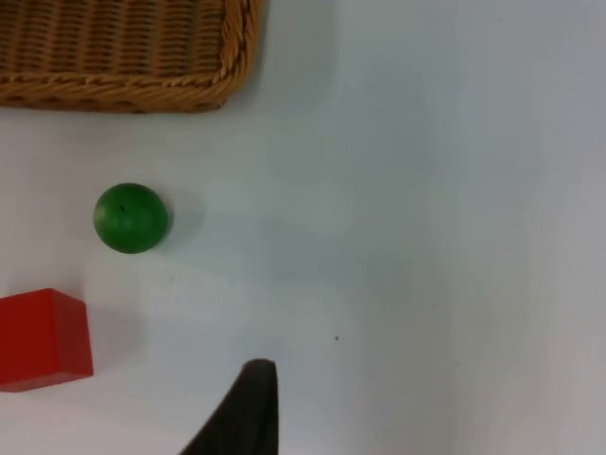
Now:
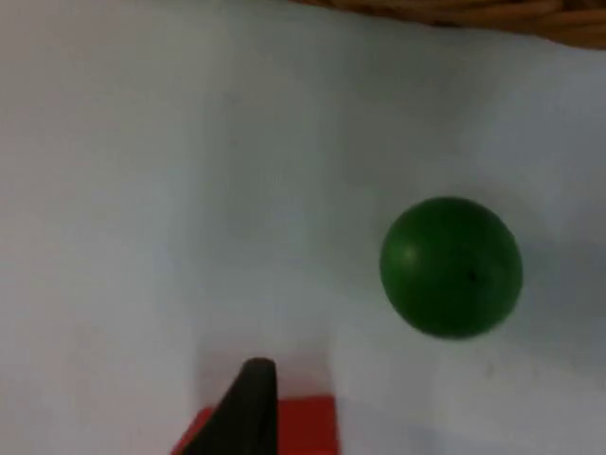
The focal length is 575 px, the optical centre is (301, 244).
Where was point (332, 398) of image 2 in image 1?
[84, 303]
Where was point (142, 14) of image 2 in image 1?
out of view
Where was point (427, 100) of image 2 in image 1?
[136, 150]
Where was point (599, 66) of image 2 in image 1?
[222, 126]
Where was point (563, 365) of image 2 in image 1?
[211, 273]
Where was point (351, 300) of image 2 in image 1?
[97, 253]
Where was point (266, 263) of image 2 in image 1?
[50, 240]
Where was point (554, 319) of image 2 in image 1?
[205, 250]
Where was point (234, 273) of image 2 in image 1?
[32, 247]
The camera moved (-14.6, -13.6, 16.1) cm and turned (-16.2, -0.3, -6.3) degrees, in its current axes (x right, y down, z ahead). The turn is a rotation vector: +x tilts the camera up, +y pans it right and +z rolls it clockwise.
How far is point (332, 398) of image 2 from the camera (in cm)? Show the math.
Match in image 1: (84, 303)
Lens distortion: small
Without the rotation = (84, 303) rotated by (16.2, 0.3, 6.3) degrees = (88, 115)
Shift in y = 115 − 398 = -283 px
Pixels from centre = 115 − 244 = -129 px
Depth = (focal length × move down − pixels from centre × move ahead) ÷ shift = (575 × (-13.6) − (-129) × 16.1) ÷ (-283) = (-7820 − (-2076.9)) ÷ (-283) = -5743.1 ÷ (-283) = 20.3 cm
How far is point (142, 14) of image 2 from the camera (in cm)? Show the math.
Match in image 1: out of view, so can't triangulate
Depth ≈ 21.4 cm
